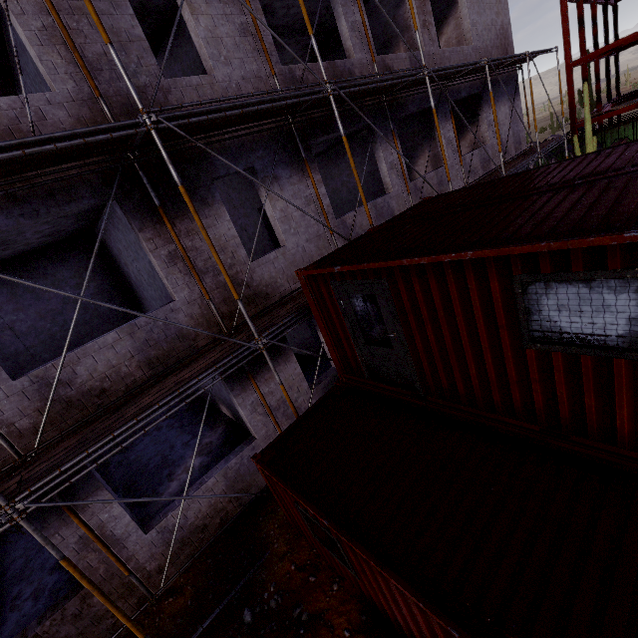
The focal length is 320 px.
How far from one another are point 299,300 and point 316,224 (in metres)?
2.69

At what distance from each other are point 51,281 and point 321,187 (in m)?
10.4

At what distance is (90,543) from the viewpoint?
19.9ft

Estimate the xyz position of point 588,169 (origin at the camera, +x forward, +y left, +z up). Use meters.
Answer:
(4.90, -4.14, 2.29)

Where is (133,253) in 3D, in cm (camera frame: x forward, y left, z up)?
(938, 546, 192)

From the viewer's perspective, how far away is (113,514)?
20.6 feet

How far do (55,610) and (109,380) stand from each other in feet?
14.0

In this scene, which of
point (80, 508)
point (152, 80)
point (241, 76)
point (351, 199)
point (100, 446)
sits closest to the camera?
point (100, 446)

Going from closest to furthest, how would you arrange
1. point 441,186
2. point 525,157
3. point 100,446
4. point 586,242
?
point 586,242, point 100,446, point 441,186, point 525,157

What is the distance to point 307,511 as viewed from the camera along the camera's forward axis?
190 inches

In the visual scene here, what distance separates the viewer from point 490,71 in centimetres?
1414

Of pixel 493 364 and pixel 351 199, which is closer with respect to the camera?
pixel 493 364

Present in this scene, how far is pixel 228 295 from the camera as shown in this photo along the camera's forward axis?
751 cm

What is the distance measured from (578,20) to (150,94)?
3340 cm

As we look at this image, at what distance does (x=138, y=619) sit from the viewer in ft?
21.8

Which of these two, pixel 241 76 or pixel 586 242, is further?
pixel 241 76

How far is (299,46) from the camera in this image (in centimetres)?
1381

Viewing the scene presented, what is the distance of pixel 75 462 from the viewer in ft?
14.5

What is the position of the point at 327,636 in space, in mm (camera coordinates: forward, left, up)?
(4926, -131, -4903)

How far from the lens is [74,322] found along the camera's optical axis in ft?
18.3

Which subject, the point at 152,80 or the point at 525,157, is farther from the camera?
the point at 525,157

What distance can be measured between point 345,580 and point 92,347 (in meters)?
6.11

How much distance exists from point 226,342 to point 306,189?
4772 millimetres
